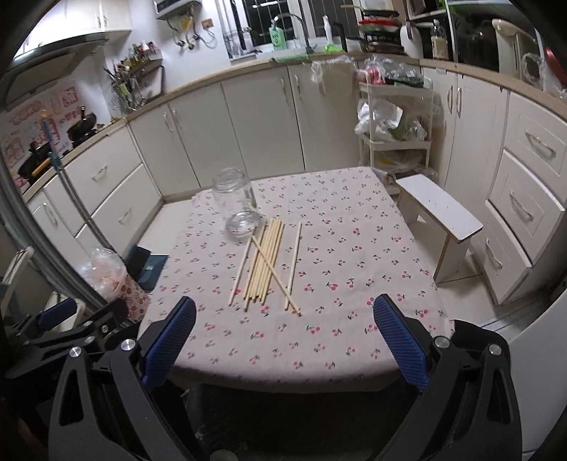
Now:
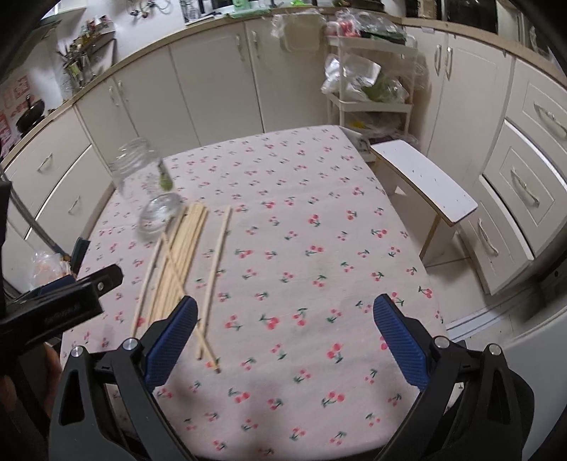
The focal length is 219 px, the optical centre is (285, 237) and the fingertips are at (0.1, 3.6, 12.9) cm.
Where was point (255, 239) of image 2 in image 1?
[320, 241]
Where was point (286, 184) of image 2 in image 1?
[337, 209]
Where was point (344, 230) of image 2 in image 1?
[375, 237]
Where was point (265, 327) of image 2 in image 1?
[329, 289]
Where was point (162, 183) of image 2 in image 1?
[252, 202]
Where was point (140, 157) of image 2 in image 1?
[238, 182]
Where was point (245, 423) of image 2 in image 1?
[316, 347]
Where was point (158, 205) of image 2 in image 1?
[243, 218]
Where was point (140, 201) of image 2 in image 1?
[229, 214]
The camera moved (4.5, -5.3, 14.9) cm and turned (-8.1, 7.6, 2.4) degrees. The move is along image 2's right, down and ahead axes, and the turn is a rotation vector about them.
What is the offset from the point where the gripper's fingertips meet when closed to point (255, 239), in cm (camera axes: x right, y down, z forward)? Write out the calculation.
Match in image 1: (320, 241)
Lens distortion: small
Corrected for the turn = (320, 241) rotated by (8.1, -7.6, -2.4) degrees = (290, 209)
Parallax in x = 290 - 255 = 35 px
Pixels from centre = 290 - 285 = 5 px
Depth = (focal length * move right - pixels from centre * move ahead) / parallax = (219 * 4.5 - 5 * 14.9) / 35 = (985.5 - 74.5) / 35 = 911 / 35 = 26.0 cm
Right of the camera = (x - centre x) * depth / focal length = (255 - 285) * 26.0 / 219 = -3.6 cm
Down from the camera = (y - centre y) * depth / focal length = (239 - 237) * 26.0 / 219 = 0.2 cm
From the fingertips = (right, down, depth) - fingertips = (-3.6, 0.2, 26.0) - (0.1, 3.6, 12.9) = (-3.7, -3.4, 13.1) cm
Between the fingers? no
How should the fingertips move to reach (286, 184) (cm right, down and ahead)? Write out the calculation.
Match in image 1: (337, 209)
Lens distortion: too large to triangulate
Depth by eye ≈ 30.9 cm
Right of the camera ≈ 0.2 cm
Down from the camera ≈ -7.7 cm
From the fingertips = (right, down, depth) - fingertips = (0.2, -7.7, 30.9) - (0.1, 3.6, 12.9) = (0.1, -11.3, 18.0) cm
Between the fingers? no
